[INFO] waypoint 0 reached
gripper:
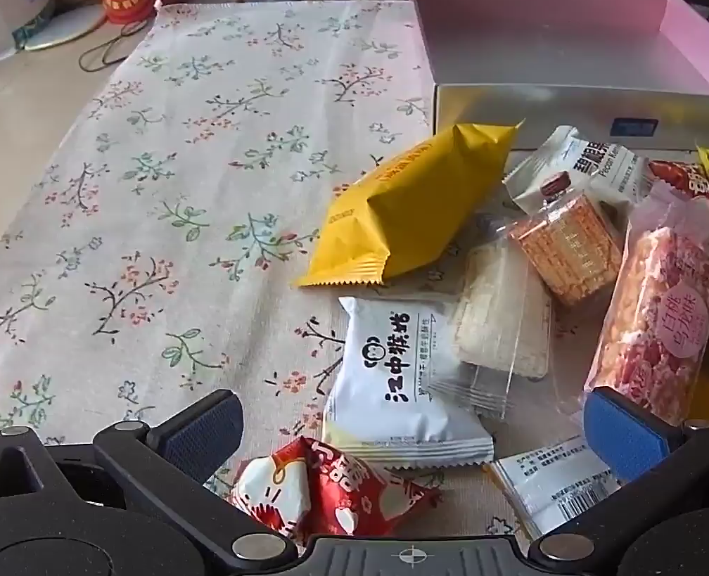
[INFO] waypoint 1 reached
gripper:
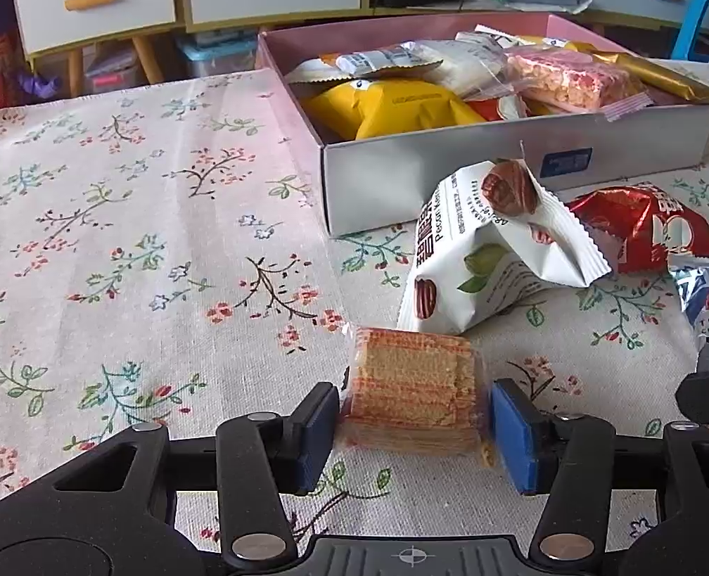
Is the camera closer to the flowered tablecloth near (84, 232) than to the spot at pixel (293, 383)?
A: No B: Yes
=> A
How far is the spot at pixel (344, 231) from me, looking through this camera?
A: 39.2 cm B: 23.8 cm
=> B
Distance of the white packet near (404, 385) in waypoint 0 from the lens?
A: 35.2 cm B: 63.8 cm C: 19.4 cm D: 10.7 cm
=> C
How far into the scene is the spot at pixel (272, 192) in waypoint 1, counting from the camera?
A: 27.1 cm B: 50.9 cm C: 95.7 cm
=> A
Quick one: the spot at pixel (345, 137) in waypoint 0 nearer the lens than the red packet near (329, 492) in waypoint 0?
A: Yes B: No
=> B
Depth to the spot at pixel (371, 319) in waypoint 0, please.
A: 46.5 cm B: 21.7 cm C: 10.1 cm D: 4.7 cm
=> B
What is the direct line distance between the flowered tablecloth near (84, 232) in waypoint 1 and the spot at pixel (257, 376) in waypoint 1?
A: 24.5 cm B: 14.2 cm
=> B
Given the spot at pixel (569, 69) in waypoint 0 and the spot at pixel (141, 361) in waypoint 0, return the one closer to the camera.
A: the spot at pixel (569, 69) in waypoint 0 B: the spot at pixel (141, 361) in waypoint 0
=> B
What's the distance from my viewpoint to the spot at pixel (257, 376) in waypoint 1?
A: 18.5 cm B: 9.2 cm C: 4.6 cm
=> A
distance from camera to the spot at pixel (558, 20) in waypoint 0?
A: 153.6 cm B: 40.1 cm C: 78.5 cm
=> B
